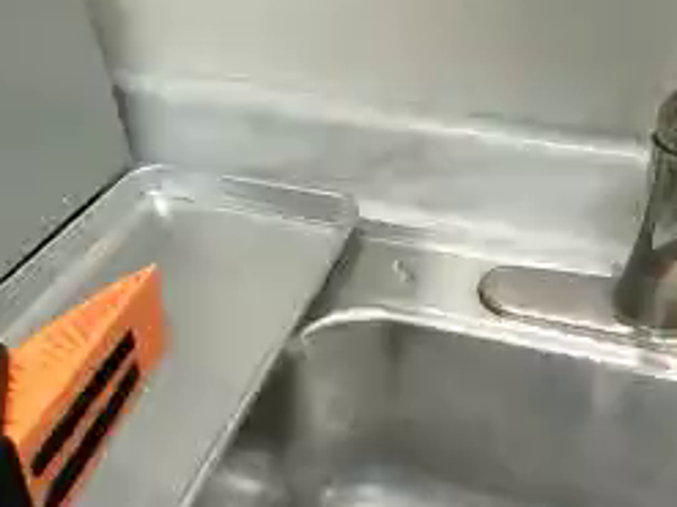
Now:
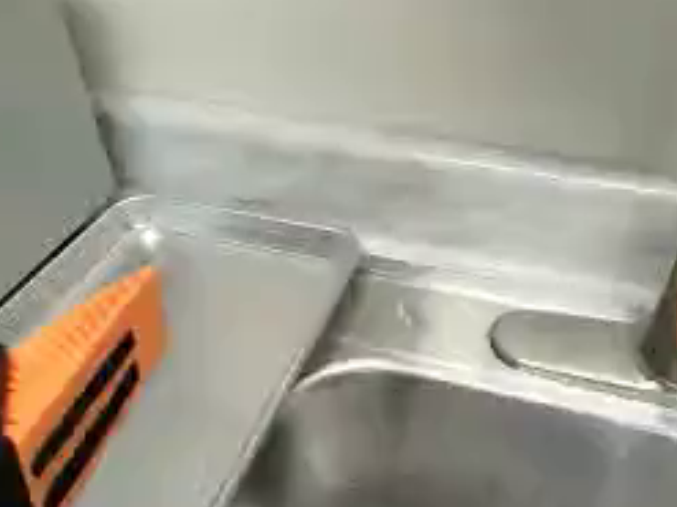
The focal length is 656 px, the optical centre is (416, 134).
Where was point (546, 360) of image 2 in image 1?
[530, 308]
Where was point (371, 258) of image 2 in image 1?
[367, 221]
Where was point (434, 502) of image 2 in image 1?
[428, 444]
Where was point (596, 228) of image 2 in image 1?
[573, 188]
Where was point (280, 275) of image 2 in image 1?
[283, 238]
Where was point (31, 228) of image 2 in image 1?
[55, 191]
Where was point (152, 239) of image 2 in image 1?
[163, 206]
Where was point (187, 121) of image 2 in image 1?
[198, 96]
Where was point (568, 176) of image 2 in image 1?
[551, 142]
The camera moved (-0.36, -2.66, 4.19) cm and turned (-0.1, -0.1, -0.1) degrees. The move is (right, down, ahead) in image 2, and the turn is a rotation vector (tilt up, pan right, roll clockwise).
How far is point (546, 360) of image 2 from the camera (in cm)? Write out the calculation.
In image 1: (530, 308)
Lens distortion: small
Corrected for the turn = (530, 308) rotated by (0.1, 0.1, 0.1) degrees = (531, 307)
Parallax in y = 307 - 360 = -53 px
Pixels from centre = 307 - 134 = 173 px
Depth = (focal length * move down - pixels from centre * move ahead) / parallax = (656 * (-2.66) - 173 * 4.19) / (-53) = (-1744.96 - 724.87) / (-53) = -2469.83 / (-53) = 46.6 cm
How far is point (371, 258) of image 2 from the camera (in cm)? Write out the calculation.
In image 1: (367, 221)
Lens distortion: small
Corrected for the turn = (367, 221) rotated by (0.1, 0.1, 0.1) degrees = (368, 220)
Parallax in y = 220 - 258 = -38 px
Pixels from centre = 220 - 134 = 86 px
Depth = (focal length * move down - pixels from centre * move ahead) / parallax = (656 * (-2.66) - 86 * 4.19) / (-38) = (-1744.96 - 360.34) / (-38) = -2105.3 / (-38) = 55.4 cm
